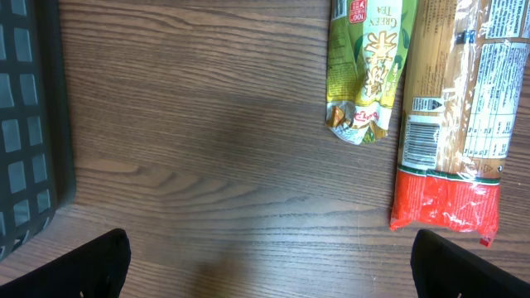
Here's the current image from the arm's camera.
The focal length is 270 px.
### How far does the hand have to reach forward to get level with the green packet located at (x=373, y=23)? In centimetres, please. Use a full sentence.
Ignoring sideways offset, the green packet located at (x=373, y=23) is ahead of the fingertips along the tool axis by 13.5 centimetres.

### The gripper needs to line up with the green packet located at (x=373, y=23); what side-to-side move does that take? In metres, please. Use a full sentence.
Centering the tool tip on the green packet located at (x=373, y=23) calls for a sideways translation of 0.075 metres to the right.

